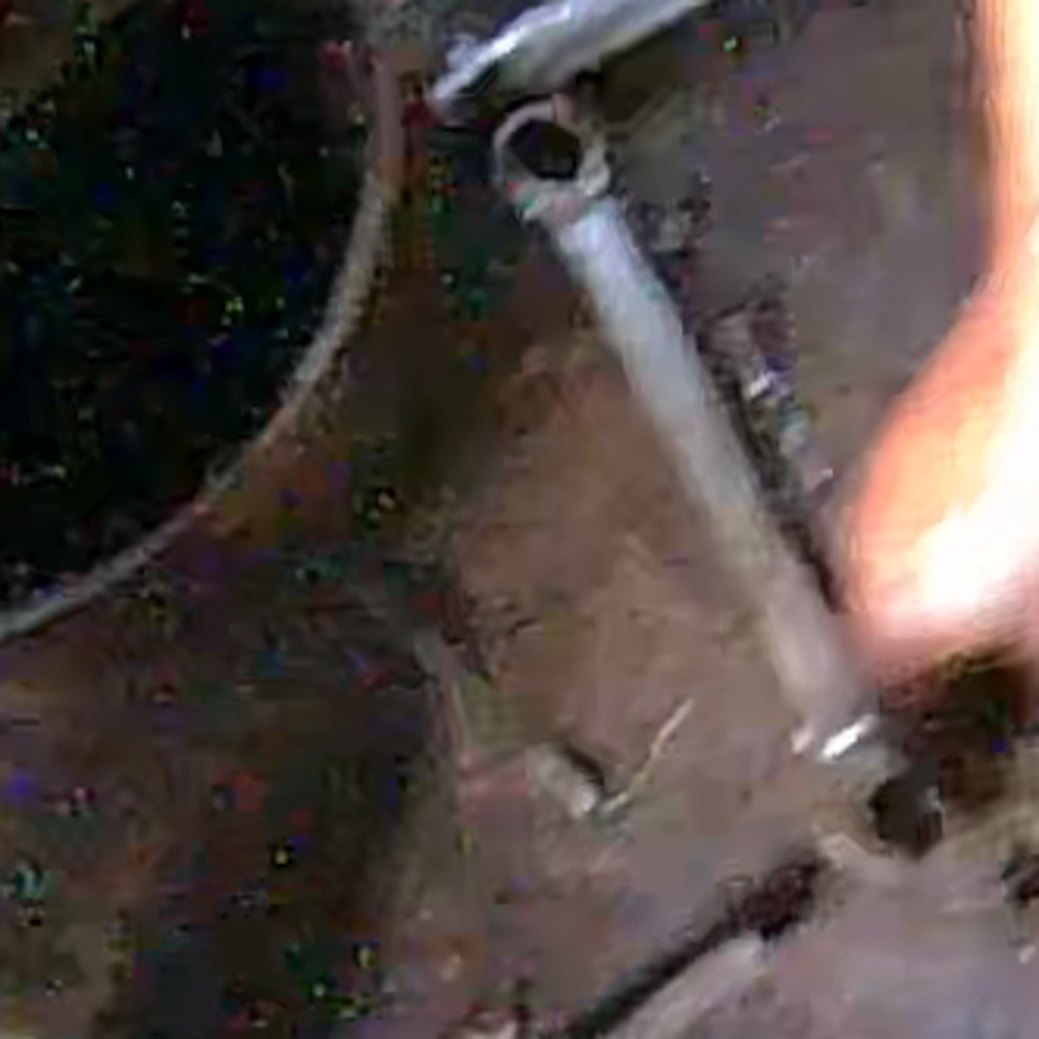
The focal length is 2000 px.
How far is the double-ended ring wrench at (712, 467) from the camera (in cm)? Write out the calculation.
Edge pixels: (520, 102), (895, 843)
True size parallel to the image plane ≈ 29.2 cm
Apparent size = √((895 − 520)² + (843 − 102)²) = 830 px
Depth = focal length × true size / apparent size = 2000 × 29.2 / 830 = 70.4 cm
